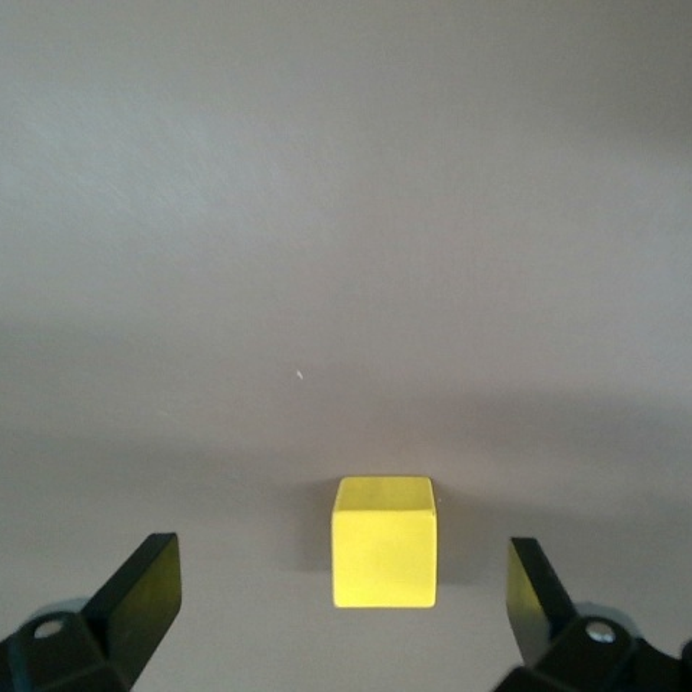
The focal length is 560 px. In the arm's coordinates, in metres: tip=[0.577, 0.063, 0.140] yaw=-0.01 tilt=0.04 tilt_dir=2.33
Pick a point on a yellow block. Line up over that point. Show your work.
Yellow block: at (384, 519)
Where the gripper would land: (371, 435)
Offset right in the image ≈ 0.007 m
Offset up in the image ≈ -0.030 m
Image right, in the arm's axes = (cos(yaw), sin(yaw)) = (cos(-0.01), sin(-0.01)) = (1.000, -0.010)
Image up, in the arm's axes = (-sin(yaw), cos(yaw)) = (0.010, 1.000)
Move = offset right × image right + offset up × image up = 0.007 × (1.000, -0.010) + (-0.030) × (0.010, 1.000) = (0.007, -0.030) m
New position = tip + move = (0.577, 0.063) + (0.007, -0.030) = (0.584, 0.033) m
Length of the move = √(0.007² + (-0.030)²) = 0.031 m
Already lined up (within 0.02 m)? 0.031 ≥ 0.02, so no
